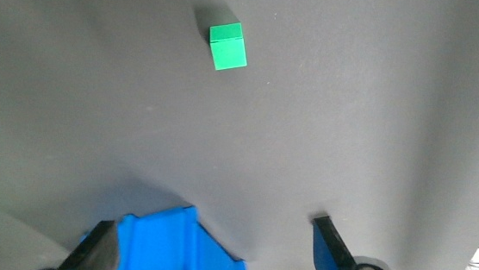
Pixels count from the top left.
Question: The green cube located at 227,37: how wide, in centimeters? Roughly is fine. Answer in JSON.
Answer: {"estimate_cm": 3}

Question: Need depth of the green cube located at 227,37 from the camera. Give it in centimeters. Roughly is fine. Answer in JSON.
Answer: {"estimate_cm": 35}

